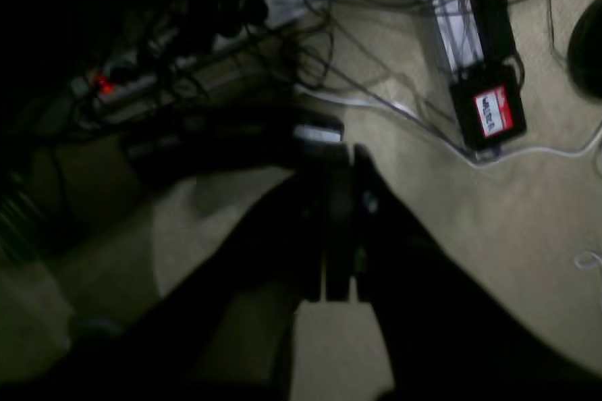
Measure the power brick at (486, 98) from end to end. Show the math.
Physical span ≈ 13.3 cm
Endpoints: (477, 64), (499, 144)
Span in pixels = sqrt((499 - 477)^2 + (144 - 64)^2) = 83 px
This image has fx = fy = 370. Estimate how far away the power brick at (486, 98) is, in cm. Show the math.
Distance = focal length * physical span / span in pixels = 370 * 13.3 / 83 = 59.3 cm
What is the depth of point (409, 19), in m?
0.59
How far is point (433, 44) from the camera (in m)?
0.61
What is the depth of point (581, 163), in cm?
70.4
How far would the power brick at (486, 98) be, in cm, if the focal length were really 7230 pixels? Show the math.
Distance = focal length * physical span / span in pixels = 7230 * 13.3 / 83 = 1158.5 cm
